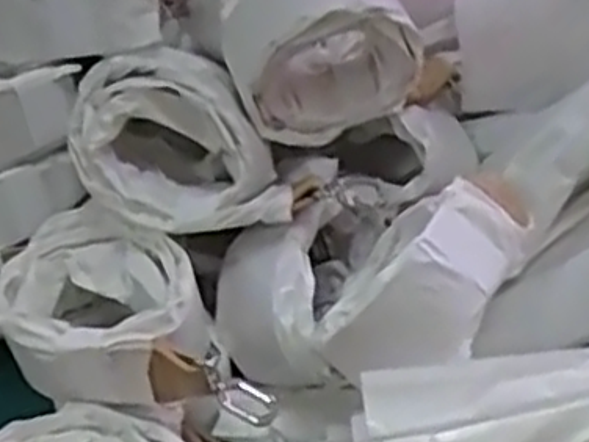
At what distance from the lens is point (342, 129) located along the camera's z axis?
21.77 inches

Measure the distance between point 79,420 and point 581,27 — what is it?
1.131 ft

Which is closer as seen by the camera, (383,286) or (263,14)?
(383,286)

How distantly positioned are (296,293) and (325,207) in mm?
55

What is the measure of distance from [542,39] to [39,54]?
0.283 meters

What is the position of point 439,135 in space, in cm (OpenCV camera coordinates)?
(7.8, -4.6, 55.6)

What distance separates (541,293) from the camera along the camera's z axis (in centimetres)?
51.6

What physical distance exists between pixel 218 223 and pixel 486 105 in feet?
0.590

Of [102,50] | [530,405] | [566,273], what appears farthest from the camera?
[102,50]

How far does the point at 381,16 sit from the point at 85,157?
164 millimetres

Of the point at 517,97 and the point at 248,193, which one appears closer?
the point at 248,193

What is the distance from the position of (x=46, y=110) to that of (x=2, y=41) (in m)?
0.046

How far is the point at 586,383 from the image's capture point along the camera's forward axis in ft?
1.451

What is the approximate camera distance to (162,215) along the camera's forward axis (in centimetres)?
52.5

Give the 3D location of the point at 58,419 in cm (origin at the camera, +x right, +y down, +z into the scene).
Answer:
(-11.3, 9.5, 49.1)

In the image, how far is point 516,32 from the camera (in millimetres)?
588

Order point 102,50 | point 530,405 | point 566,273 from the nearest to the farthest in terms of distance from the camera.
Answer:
point 530,405, point 566,273, point 102,50

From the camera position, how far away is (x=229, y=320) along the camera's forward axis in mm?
529

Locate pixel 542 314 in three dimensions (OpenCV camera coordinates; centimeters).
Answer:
(12.3, 4.6, 51.3)

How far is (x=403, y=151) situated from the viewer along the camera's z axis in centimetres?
62.6

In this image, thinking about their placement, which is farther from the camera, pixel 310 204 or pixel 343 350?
pixel 310 204

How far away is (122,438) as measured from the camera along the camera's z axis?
0.493m

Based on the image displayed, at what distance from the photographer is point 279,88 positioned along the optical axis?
0.520 m
